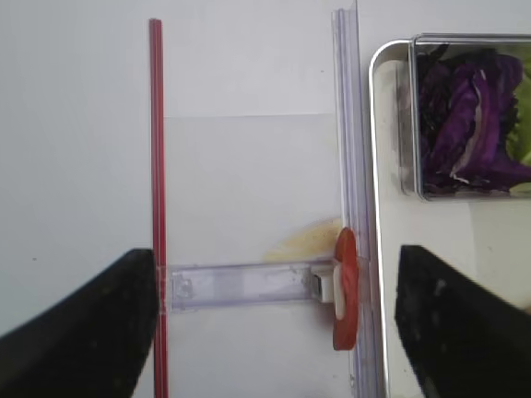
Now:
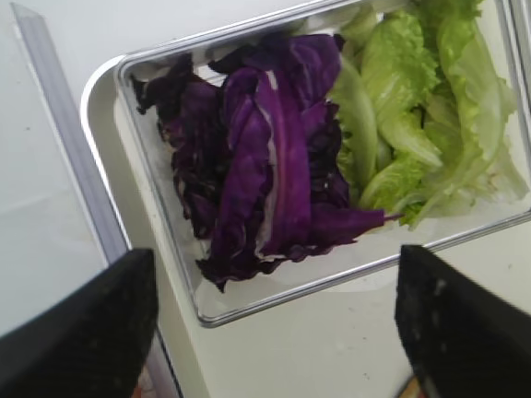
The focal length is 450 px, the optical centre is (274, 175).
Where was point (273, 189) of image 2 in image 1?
[474, 135]
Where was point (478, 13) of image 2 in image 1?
out of view
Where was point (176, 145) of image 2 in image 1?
[417, 97]
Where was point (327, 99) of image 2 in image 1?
[512, 95]
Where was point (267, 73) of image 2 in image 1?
[480, 70]
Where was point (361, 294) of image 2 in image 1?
[497, 239]
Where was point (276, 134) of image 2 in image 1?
[483, 103]
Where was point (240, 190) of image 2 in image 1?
[451, 132]
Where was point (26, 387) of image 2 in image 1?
on the gripper
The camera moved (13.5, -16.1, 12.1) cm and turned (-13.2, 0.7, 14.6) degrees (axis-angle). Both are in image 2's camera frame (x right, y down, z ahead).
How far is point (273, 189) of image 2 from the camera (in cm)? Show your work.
Match in image 1: (474, 135)
Lens distortion: small
Without the rotation = (474, 135) rotated by (13.2, -0.7, -14.6) degrees = (449, -25)
Parallax in y = -25 - 189 = -214 px
Pixels from centre = -25 - 175 = -200 px
Depth = (focal length * move down - pixels from centre * move ahead) / parallax = (450 * (-16.1) - (-200) * 12.1) / (-214) = (-7245 - (-2420)) / (-214) = -4825 / (-214) = 22.5 cm
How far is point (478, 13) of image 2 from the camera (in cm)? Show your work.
Match in image 1: out of view, so can't triangulate
Depth: about 20.3 cm
